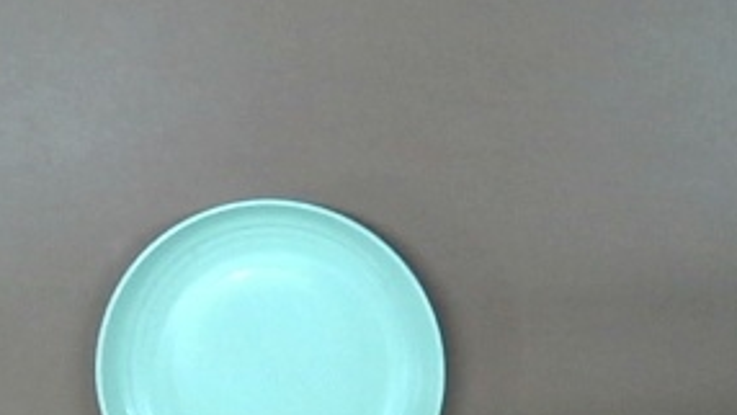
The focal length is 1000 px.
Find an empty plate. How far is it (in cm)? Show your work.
Position in the image: (274, 369)
Opposite edges: (96, 371), (447, 371)
Apparent span = 447 - 96 = 351 px
True span ~ 20.1 cm
Depth = focal length * true span / apparent span = 1000 * 20.1 / 351 = 57.3 cm
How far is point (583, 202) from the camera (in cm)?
56.8
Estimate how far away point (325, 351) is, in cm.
58.7
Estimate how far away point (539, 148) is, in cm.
56.6
